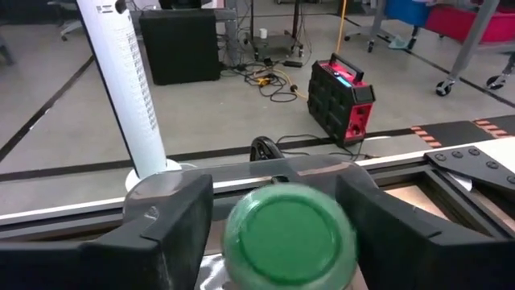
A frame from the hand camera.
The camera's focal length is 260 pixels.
Please find the distance between the green jar at x=290, y=236 and the gripper's fingertips. Measure in inches. Roughly is fine.
Answer: 1
